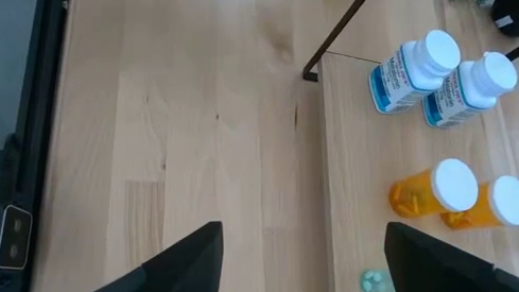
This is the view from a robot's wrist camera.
### If the round white cap at (509, 195) is tapped gently on its right side as the camera sees it, so it shifts a bit, are the white-capped bottle at (409, 75) and the round white cap at (509, 195) further apart or closer together afterwards?
[A] further apart
[B] closer together
B

### Suppose the round white cap at (509, 195) slid a tiny bit right within the picture. Would its on-screen distance from the white-capped bottle at (409, 75) grow?
[A] yes
[B] no
A

### If you rotated this photo by 180 degrees, would the round white cap at (509, 195) be the higher of the two, compared with the white-capped bottle at (409, 75)?
[A] yes
[B] no
A

